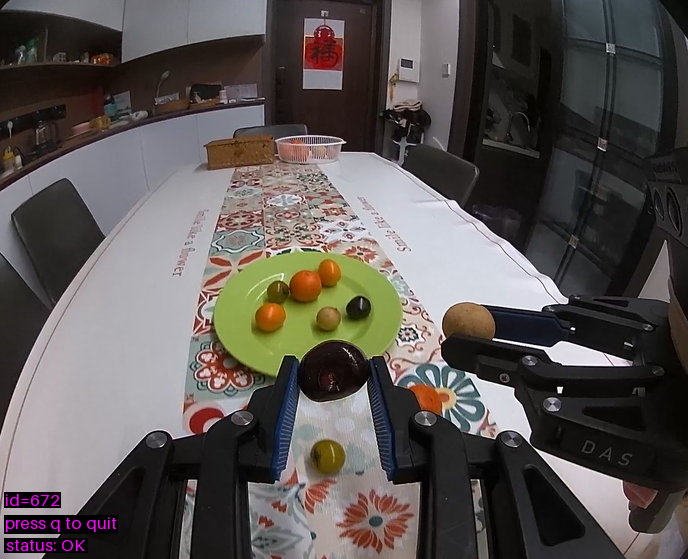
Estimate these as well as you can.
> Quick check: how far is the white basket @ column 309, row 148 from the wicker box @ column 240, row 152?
Approximately 25.3 cm.
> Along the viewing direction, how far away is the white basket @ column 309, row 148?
I'd estimate 93.1 cm.
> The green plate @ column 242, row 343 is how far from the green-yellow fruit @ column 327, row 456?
Roughly 14.8 cm in a straight line.
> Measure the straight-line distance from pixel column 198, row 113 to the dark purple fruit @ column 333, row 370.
They're about 204.5 cm apart.
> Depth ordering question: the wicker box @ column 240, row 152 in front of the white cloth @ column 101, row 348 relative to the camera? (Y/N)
N
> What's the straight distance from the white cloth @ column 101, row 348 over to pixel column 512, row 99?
My estimate is 330.5 cm.
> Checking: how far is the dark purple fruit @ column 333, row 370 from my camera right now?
10.8 cm.
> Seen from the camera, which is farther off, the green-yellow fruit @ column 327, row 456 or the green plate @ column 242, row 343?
The green plate, I'd say.
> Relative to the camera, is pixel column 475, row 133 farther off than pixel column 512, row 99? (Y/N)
N
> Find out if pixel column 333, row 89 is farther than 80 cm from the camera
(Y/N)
Y
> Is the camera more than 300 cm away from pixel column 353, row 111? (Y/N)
N
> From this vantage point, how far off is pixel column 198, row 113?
Somewhere near 151.4 cm.
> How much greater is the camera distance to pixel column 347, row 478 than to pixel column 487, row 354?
By about 7.4 cm.
